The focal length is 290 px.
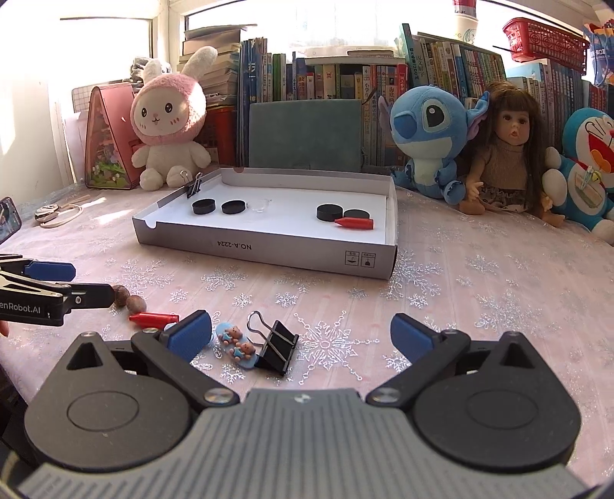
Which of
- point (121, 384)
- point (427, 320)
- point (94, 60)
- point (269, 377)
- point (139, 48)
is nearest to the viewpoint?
point (121, 384)

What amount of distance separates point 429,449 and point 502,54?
2.420 ft

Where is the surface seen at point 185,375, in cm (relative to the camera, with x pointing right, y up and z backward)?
(-3.0, -3.3, -6.3)

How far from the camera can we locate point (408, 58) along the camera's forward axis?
1.481 feet

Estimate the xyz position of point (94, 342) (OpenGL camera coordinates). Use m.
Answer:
(-0.066, -0.031, -0.069)

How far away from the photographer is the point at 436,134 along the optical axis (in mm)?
368

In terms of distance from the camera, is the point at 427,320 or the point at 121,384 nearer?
the point at 121,384

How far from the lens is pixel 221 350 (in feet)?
0.60

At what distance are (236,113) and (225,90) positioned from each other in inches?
2.37

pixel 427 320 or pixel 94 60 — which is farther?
pixel 94 60

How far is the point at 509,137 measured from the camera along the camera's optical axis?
34.7 cm

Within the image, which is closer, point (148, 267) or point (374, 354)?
point (374, 354)

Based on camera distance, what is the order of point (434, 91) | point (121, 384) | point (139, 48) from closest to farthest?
point (121, 384) < point (434, 91) < point (139, 48)

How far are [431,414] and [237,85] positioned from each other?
2.125ft

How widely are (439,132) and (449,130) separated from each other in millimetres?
16

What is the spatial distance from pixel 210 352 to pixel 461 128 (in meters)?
0.42

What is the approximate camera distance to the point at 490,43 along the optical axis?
43.8cm

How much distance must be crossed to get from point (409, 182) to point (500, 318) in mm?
316

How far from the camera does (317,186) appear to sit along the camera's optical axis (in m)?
0.46

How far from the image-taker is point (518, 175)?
372mm

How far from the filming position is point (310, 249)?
9.97 inches

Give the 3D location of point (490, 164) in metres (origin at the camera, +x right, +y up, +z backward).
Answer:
(0.309, 0.133, -0.389)

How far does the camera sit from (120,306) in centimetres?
21.8
